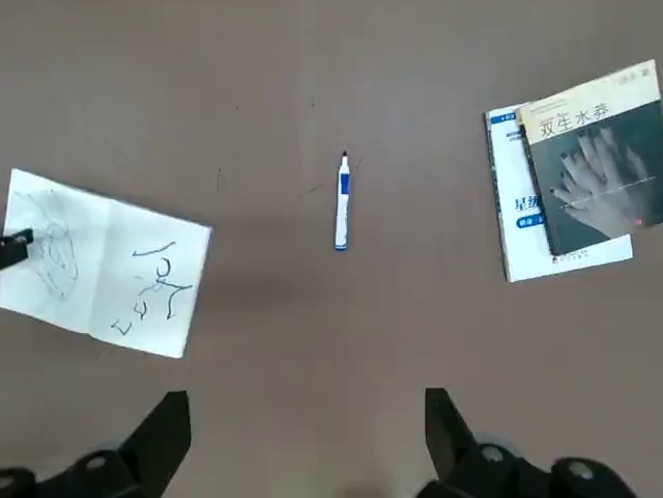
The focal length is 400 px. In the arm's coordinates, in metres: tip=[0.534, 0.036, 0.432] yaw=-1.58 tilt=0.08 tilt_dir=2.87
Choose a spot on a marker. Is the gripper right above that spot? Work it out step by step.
Marker: pixel (341, 202)
Where the gripper would land: (334, 230)
Offset right in the picture: about 0.011 m
Offset up in the picture: about 0.040 m
Picture right, in the arm's axes = (cos(yaw), sin(yaw)) = (cos(-1.58), sin(-1.58)) = (-0.009, -1.000)
Picture up, in the arm's axes = (-sin(yaw), cos(yaw)) = (1.000, -0.009)
Move = offset right * picture right + offset up * picture up = 0.011 * (-0.009, -1.000) + 0.040 * (1.000, -0.009) = (0.040, -0.011) m
Target = tip + move = (0.534, 0.036) + (0.040, -0.011) = (0.574, 0.025) m
Distance to move = sqrt(0.040^2 + (-0.011)^2) = 0.041 m
Lined up (within 0.02 m)? 0.041 >= 0.02, so no
